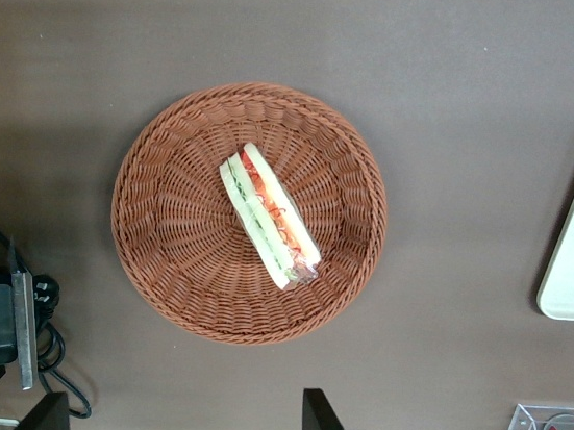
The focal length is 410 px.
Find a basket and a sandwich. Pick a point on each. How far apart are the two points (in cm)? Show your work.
Basket: pixel (167, 268), depth: about 48.7 cm
Sandwich: pixel (268, 217), depth: about 38.4 cm
Difference in the image plane: about 12.8 cm
Depth difference = 48.7 - 38.4 = 10.3 cm
Straight-line distance = sqrt(difference in the image plane^2 + depth difference^2) = sqrt(12.8^2 + 10.3^2) = 16.4 cm
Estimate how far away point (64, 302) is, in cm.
53.0
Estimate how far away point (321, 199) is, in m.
0.458
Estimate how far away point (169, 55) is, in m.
0.422
